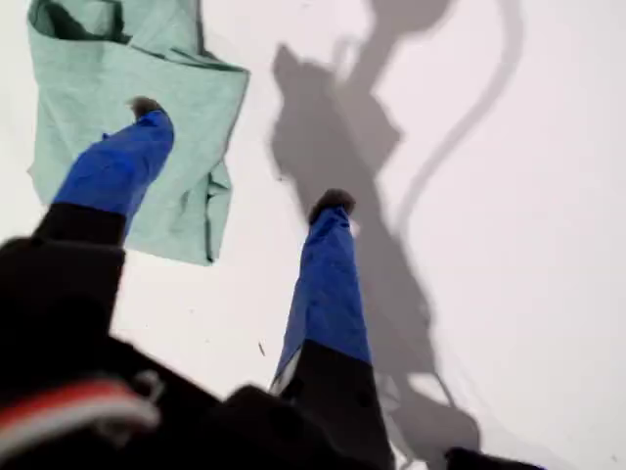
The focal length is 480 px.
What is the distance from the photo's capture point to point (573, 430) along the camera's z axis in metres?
0.28

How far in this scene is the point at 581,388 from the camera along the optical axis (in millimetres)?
271

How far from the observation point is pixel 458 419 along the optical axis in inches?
11.85

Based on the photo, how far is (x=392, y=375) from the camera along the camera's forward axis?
30.7 centimetres

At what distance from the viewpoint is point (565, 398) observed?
0.905 ft

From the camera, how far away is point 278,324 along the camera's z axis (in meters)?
0.32

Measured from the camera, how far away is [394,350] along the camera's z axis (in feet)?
1.00

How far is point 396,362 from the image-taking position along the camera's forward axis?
30.5 centimetres

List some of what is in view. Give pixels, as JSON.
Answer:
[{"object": "tshirt", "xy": [128, 118]}]
